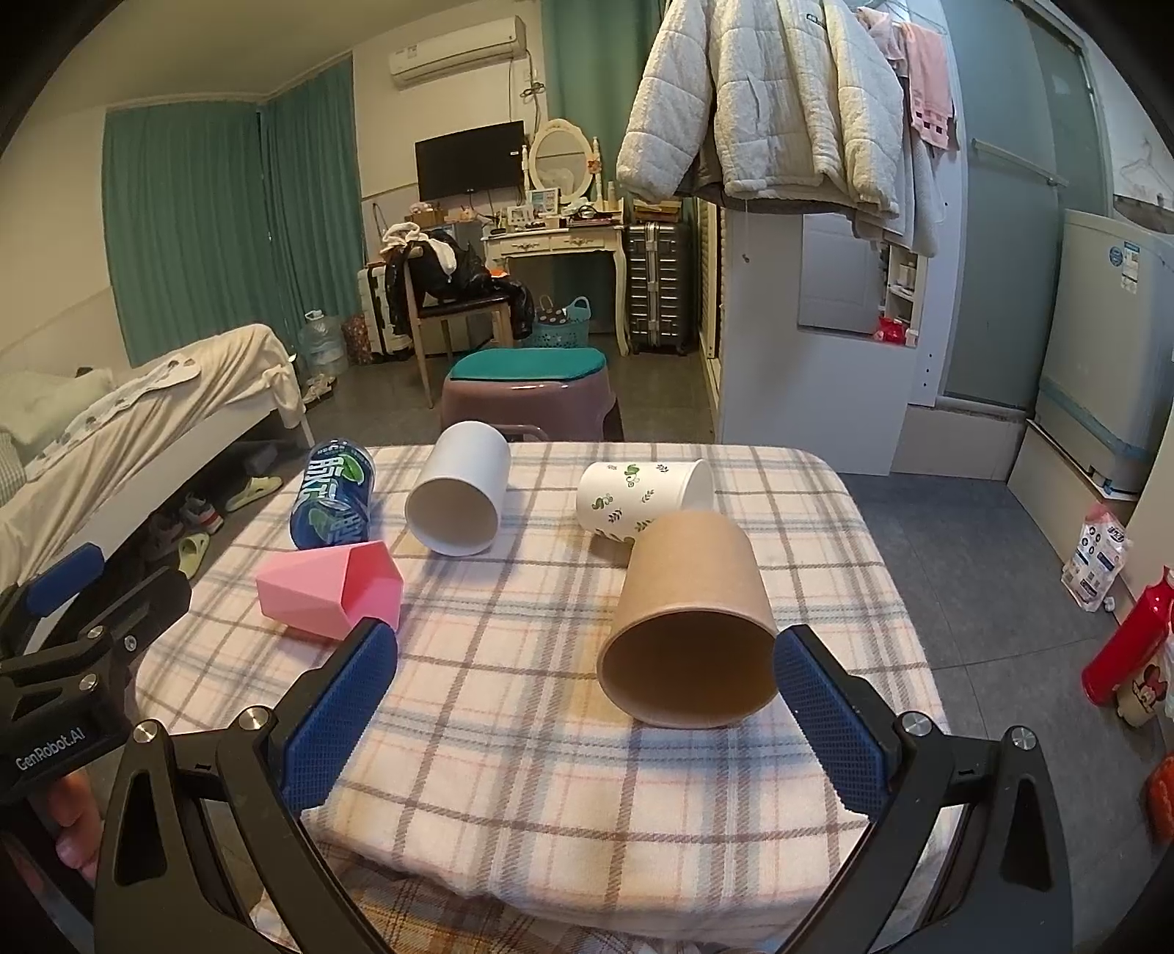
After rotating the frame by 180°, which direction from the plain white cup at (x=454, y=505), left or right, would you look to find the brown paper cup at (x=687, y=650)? left
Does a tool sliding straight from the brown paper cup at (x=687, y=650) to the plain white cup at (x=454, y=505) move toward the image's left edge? yes
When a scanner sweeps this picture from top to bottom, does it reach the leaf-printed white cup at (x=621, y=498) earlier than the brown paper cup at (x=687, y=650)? yes
